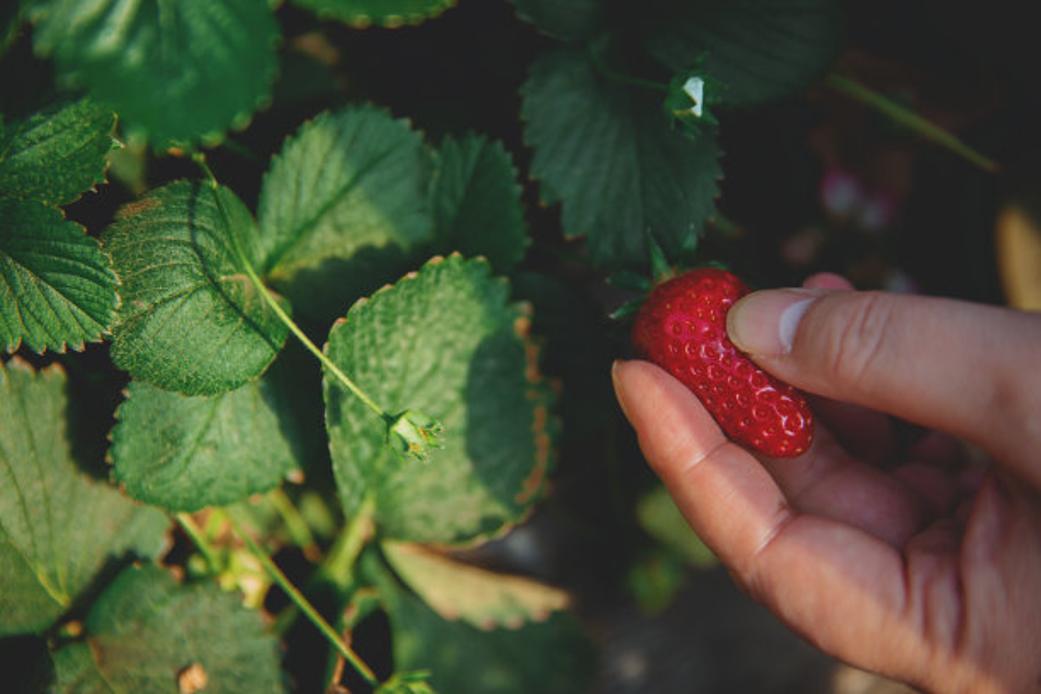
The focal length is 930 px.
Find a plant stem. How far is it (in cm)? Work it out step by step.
Pixel: (281, 313)
Edges: (193, 157), (386, 422)
Apparent size = sqrt((386 - 193)**2 + (422 - 157)**2) = 328 px
Actual size ~ 6.8 cm
Depth = focal length * actual size / apparent size = 930 * 6.8 / 328 = 19.3 cm
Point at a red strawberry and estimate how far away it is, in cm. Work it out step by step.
Pixel: (720, 363)
Edges: (657, 286), (796, 455)
Apparent size = sqrt((796 - 657)**2 + (455 - 286)**2) = 219 px
Actual size ~ 4.6 cm
Depth = focal length * actual size / apparent size = 930 * 4.6 / 219 = 19.5 cm
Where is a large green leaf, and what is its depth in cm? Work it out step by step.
Pixel: (451, 385)
Edges: (431, 262), (448, 538)
Apparent size = sqrt((448 - 431)**2 + (538 - 262)**2) = 277 px
Actual size ~ 6.5 cm
Depth = focal length * actual size / apparent size = 930 * 6.5 / 277 = 21.8 cm
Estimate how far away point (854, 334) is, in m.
0.185
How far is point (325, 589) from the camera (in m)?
0.242
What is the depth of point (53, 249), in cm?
17.9
